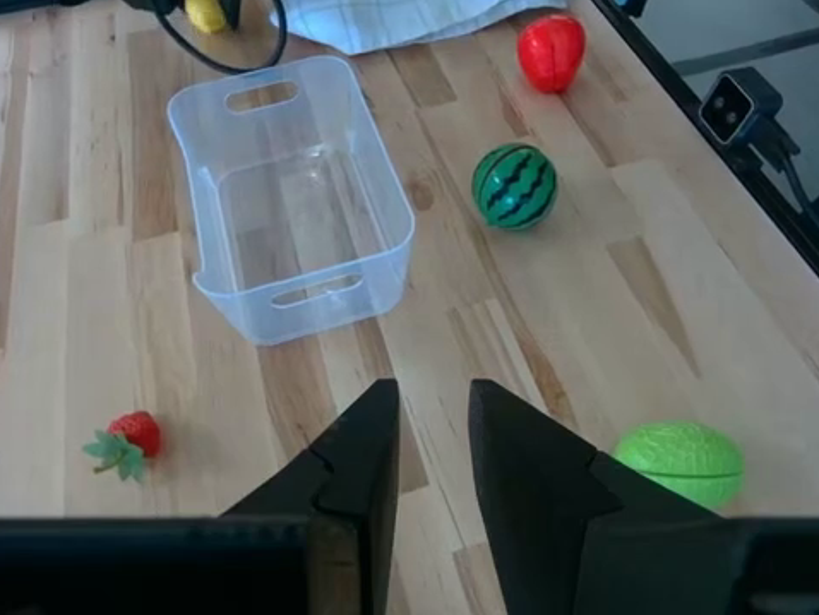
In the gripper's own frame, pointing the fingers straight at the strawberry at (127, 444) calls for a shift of 0.170 m left and 0.132 m down.
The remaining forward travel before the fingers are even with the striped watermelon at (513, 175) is 0.308 m.
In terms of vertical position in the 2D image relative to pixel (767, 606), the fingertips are further up.
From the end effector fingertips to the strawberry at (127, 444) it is 0.285 m.
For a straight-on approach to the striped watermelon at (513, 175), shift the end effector 0.074 m right and 0.012 m up.
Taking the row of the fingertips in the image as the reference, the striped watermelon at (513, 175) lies above it.
